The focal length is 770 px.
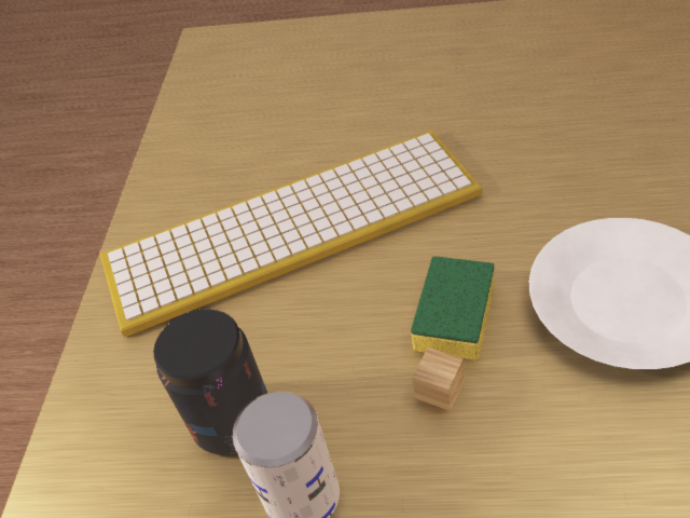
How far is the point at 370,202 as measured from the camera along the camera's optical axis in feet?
2.954

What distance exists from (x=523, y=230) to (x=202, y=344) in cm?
39.6

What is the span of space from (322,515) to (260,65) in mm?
735

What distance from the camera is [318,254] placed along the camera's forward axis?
0.864 m

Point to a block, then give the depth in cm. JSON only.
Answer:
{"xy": [438, 379], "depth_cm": 69.8}

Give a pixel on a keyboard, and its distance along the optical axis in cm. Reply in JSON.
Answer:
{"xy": [281, 230], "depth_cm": 88.9}

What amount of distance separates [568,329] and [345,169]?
1.142 feet

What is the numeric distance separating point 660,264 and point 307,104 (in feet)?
1.737

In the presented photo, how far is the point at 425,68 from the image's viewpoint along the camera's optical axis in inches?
43.42

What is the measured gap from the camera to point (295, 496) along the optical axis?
1.991 ft

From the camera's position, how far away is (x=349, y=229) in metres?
0.874

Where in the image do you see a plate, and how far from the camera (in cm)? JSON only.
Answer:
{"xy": [633, 292], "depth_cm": 77.1}

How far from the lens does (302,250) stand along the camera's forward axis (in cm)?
86.4

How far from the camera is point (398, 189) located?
2.982 ft

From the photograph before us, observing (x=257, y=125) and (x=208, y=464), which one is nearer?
(x=208, y=464)

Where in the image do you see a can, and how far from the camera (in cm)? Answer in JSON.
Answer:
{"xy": [287, 457], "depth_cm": 57.0}

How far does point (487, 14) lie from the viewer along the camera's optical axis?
46.45 inches

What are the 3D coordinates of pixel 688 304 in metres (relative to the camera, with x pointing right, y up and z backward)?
(0.341, -0.046, -0.751)

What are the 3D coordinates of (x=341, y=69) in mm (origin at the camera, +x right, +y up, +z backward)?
(-5, 277, -1130)

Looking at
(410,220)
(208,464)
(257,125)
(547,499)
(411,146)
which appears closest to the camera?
(547,499)

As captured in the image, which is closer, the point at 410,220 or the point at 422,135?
the point at 410,220
